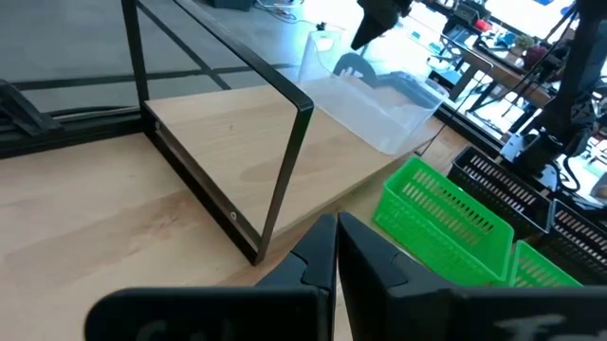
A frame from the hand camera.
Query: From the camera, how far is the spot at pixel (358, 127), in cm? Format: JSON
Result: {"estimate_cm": 43.4}
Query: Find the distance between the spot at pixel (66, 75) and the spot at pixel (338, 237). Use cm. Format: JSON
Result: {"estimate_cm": 205.4}
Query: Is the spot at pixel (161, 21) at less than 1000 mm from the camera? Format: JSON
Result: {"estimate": false}
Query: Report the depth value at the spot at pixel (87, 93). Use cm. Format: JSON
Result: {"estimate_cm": 156.6}
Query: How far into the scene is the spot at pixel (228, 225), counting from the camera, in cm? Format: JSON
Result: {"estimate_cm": 28.5}
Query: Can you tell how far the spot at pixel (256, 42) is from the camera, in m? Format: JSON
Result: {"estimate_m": 2.828}
